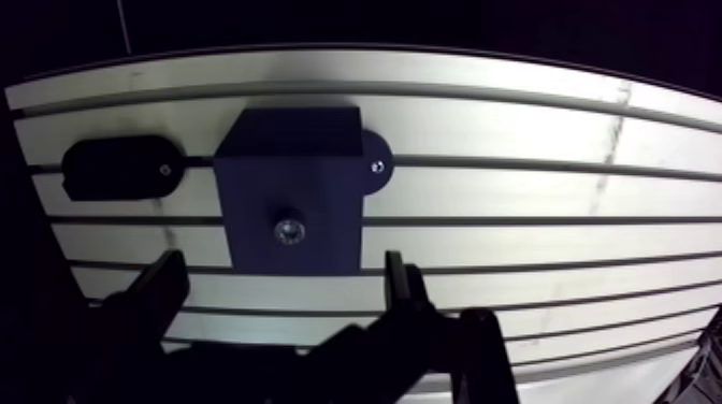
<question>Compute the depth difference, the surface at (507, 299) minus the surface at (438, 43).</question>
<answer>Around 12.4 centimeters.</answer>
<question>Does the surface at (651, 190) or the surface at (377, 46) sit farther from the camera?</question>
<answer>The surface at (651, 190).</answer>
<question>What is the distance between the camera and the surface at (127, 32)?</question>
<answer>Around 21.5 centimeters.</answer>
<question>If I'm looking through this camera, how far away is the surface at (394, 271)?</question>
<answer>Around 14.7 centimeters.</answer>
